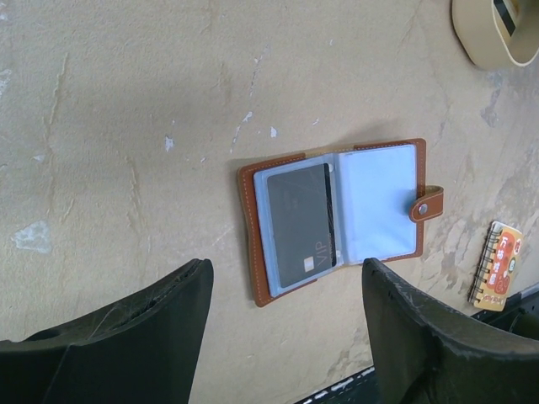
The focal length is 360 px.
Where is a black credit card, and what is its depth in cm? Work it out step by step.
Location: (298, 188)
Edges: (297, 170), (309, 276)
Apparent size = √((309 − 297)² + (276 − 170)²) = 107 px
True size ≈ 8.3 cm
Depth = focal length × true size ÷ apparent size = 360 × 8.3 ÷ 107 = 27.9 cm
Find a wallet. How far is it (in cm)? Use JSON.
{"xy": [340, 204], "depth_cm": 28.3}
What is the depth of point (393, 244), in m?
0.30
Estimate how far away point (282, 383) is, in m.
0.30
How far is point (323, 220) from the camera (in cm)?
27.7
